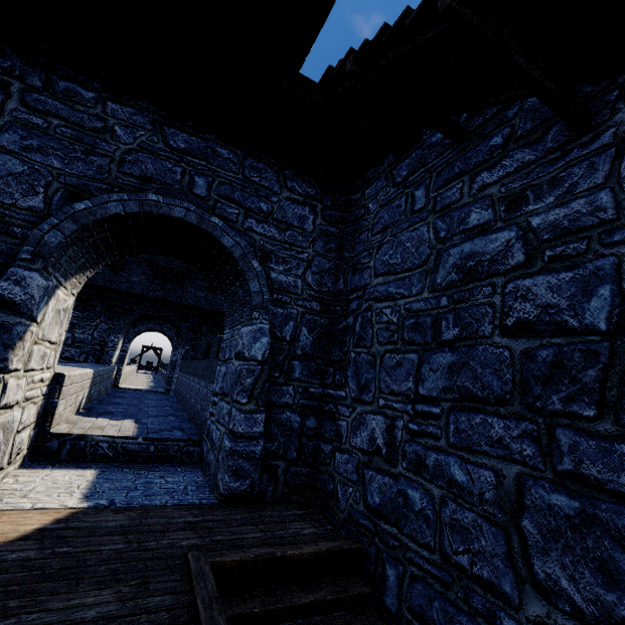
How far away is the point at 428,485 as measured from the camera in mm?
3456

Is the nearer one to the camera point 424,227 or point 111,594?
point 111,594

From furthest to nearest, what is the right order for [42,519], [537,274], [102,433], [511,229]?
[102,433] > [42,519] > [511,229] > [537,274]

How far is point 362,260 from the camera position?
5.67 metres

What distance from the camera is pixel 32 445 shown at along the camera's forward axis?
214 inches

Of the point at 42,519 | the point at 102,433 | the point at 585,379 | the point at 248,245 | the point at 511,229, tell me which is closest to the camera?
the point at 585,379

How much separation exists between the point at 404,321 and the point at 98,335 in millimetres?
14777

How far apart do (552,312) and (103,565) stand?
464cm

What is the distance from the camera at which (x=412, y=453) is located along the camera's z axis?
148 inches

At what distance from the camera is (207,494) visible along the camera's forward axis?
504cm

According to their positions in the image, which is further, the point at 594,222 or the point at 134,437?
the point at 134,437

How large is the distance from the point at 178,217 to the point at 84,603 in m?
4.52

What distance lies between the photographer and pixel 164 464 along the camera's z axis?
620cm

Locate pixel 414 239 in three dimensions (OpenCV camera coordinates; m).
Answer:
(1.43, -1.03, 4.56)

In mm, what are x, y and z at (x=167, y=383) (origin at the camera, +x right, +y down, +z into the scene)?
(-10089, 4980, 22277)

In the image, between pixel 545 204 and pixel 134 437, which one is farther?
pixel 134 437

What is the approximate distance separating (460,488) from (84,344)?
15875mm

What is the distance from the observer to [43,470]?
505 centimetres

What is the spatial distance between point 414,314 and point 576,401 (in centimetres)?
200

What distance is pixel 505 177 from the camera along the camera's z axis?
3.45 metres

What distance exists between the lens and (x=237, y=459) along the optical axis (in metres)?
4.73

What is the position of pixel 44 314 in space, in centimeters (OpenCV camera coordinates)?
(-380, 3, 455)

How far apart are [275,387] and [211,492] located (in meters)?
1.92
